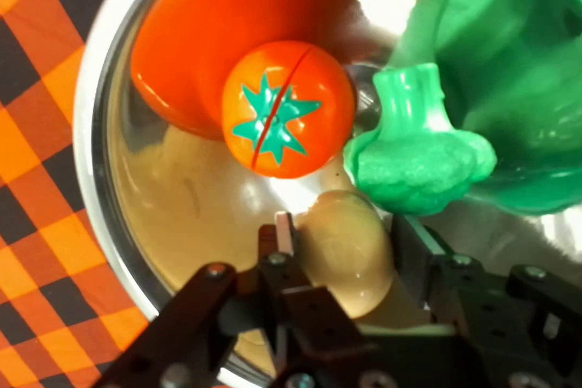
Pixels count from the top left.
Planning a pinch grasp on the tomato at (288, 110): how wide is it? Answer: Roughly 0.056 m.
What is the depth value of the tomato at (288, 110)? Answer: Roughly 0.155 m.
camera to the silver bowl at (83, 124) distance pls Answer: Roughly 0.146 m.
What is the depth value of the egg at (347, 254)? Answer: Roughly 0.144 m.
